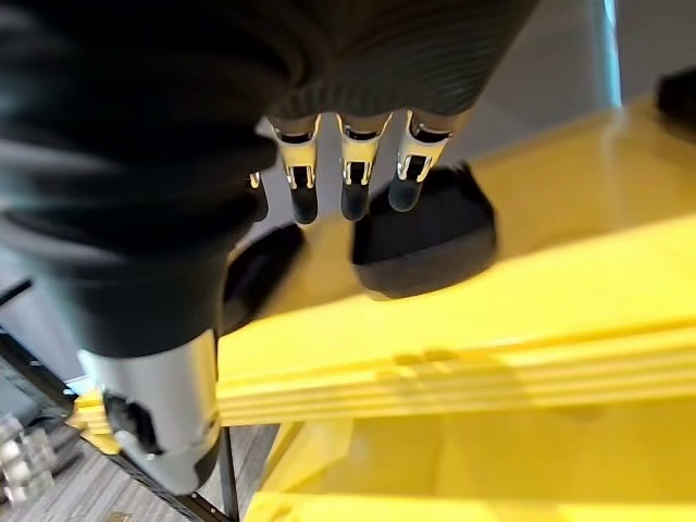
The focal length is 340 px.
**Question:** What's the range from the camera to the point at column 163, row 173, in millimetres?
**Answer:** 49 mm

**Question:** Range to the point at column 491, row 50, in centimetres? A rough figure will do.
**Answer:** 7 cm

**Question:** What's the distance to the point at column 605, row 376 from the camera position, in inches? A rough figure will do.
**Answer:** 7 in

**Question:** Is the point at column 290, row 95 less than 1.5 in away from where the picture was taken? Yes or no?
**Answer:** no

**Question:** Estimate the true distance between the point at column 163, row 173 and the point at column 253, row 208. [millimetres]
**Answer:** 19 mm

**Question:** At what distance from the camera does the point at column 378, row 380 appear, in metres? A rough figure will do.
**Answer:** 0.25 m

